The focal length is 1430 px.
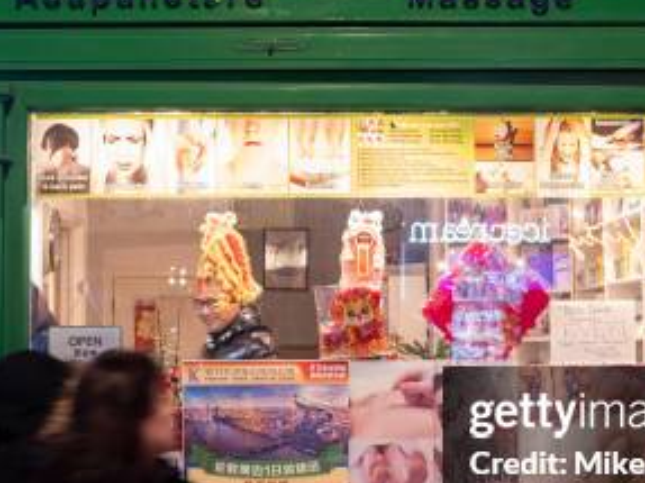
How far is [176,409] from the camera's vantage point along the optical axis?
652 centimetres

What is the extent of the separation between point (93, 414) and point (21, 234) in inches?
132

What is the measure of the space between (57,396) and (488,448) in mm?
2949

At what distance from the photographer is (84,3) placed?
21.6ft

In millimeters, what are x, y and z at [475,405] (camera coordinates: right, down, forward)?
(695, 746, 6503)

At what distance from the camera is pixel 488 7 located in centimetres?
659

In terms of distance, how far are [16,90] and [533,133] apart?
2.38 meters

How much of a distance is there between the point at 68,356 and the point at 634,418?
2586 mm

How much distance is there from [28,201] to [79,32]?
2.65 feet

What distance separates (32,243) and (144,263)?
0.53 meters

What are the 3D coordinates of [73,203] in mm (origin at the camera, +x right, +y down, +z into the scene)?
(-1152, -176, 6630)

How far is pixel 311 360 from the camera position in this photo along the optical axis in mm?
6542

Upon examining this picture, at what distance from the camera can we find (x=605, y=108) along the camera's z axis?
21.6 feet

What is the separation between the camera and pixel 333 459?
6487 millimetres

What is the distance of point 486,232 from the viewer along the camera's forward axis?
6.61m

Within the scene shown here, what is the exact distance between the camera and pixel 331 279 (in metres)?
6.58

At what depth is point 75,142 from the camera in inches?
261

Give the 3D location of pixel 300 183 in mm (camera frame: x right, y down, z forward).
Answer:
(-104, -270, 6646)
